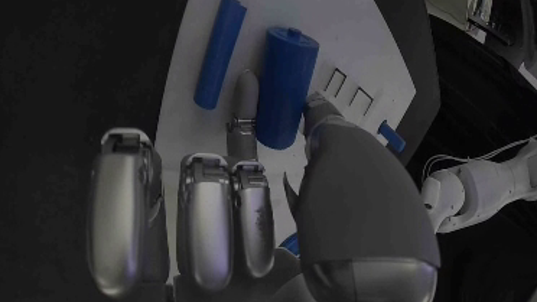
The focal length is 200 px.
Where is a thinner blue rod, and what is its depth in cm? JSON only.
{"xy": [218, 52], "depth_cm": 9.9}
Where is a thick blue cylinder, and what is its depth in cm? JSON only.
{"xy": [282, 84], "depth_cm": 11.4}
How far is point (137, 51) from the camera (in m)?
0.089
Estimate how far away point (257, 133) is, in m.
0.133
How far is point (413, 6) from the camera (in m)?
0.196
